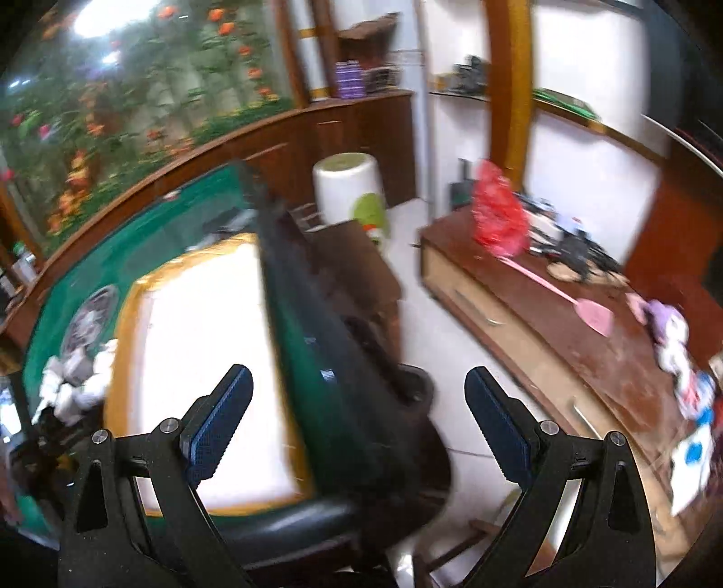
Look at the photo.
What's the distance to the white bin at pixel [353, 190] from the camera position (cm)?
114.6 centimetres.

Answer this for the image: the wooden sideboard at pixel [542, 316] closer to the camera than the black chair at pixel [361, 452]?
No.

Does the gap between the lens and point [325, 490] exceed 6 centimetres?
Yes.

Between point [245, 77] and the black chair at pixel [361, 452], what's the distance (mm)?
1574 millimetres.

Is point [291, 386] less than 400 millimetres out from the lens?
Yes.

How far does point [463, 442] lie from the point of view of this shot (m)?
0.788 metres.

